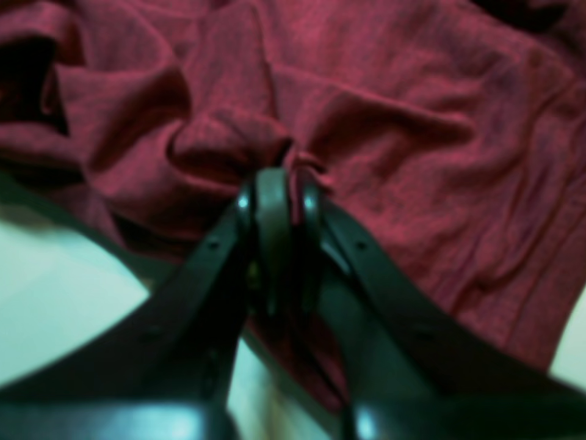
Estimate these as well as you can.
### Could you estimate how far the point at <469, 47> is from the camera? Round it.
0.16m

### I want to know how far the point at <444, 162> is from the camera. Round it.
0.14m

### Depth reading at the point at <373, 127>? Round it.
0.14m

### From the camera, how far is the point at <99, 368>? Round it.
0.05m

### Which is nearer in depth, the point at <97, 146> or the point at <561, 132>?
The point at <97, 146>

### i need the depth for the point at <546, 228>
Round it.
0.14m

